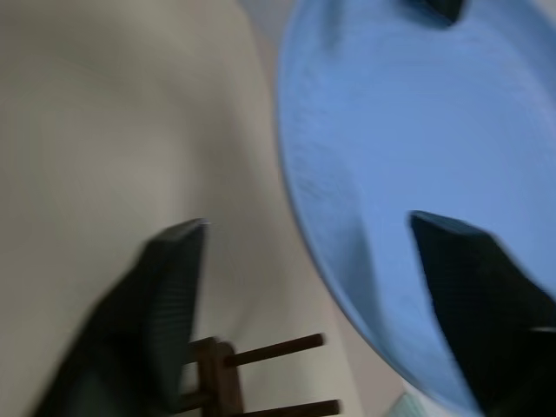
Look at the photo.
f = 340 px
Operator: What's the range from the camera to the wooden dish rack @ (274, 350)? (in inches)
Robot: 8.9 inches
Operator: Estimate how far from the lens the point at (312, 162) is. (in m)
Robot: 0.119 metres
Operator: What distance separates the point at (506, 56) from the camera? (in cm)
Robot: 19.6 centimetres
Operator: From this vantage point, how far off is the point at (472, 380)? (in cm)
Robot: 7.4 centimetres
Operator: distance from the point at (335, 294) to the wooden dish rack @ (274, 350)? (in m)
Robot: 0.147 metres
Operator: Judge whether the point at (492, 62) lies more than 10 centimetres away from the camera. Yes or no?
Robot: yes
